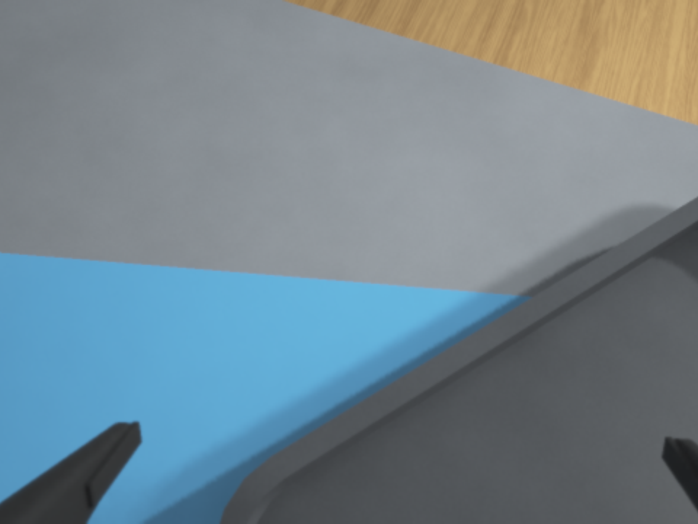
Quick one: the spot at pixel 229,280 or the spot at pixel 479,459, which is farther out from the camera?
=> The spot at pixel 229,280 is further.
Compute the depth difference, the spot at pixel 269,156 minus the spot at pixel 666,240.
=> 1.3 inches farther.
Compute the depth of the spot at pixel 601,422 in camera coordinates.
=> 6.5 inches from the camera.
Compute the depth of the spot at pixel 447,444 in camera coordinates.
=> 6.4 inches.
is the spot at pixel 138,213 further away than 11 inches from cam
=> Nope.
